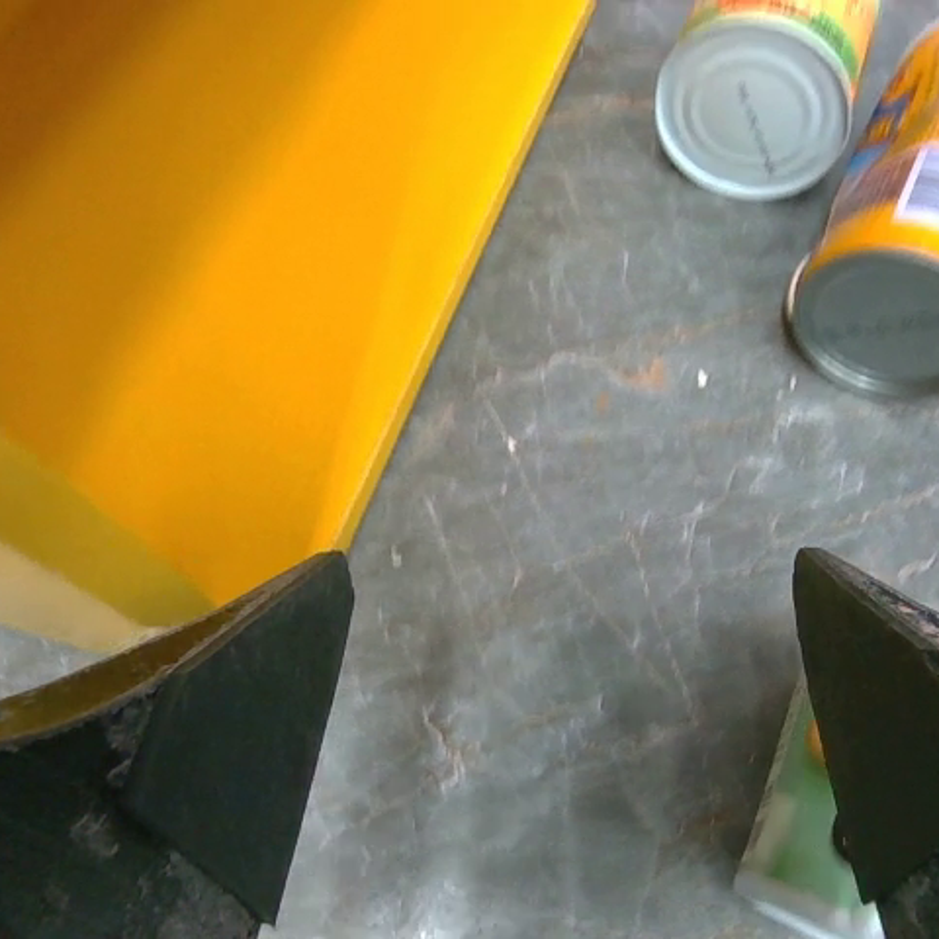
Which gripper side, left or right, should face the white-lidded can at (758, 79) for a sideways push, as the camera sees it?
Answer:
right
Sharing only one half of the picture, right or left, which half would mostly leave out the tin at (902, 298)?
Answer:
left
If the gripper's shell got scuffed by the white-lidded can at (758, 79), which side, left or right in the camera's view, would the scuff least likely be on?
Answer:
left
